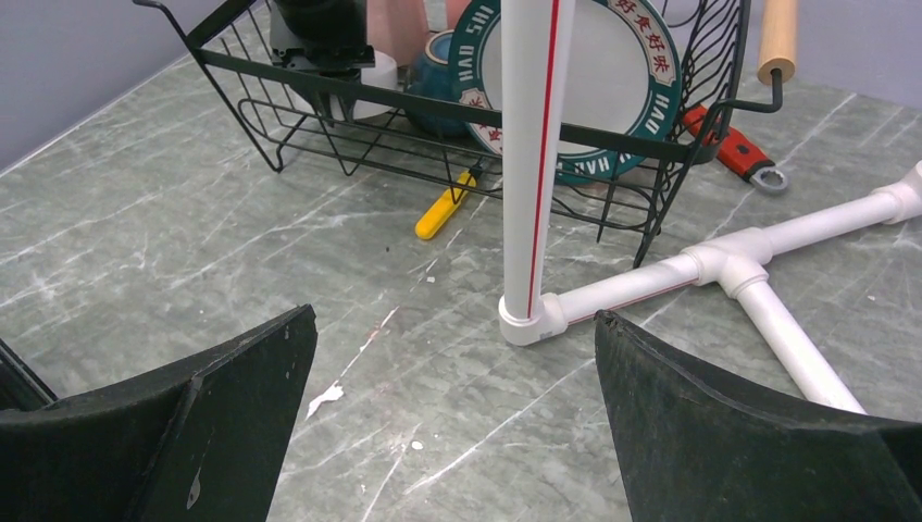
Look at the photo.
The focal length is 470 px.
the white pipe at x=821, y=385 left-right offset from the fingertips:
252 mm right
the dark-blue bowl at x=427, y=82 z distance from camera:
461 mm
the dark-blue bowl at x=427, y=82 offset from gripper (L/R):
37 mm left
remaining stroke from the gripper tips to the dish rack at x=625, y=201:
256 mm
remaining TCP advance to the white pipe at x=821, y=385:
62 mm
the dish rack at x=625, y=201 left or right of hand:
right
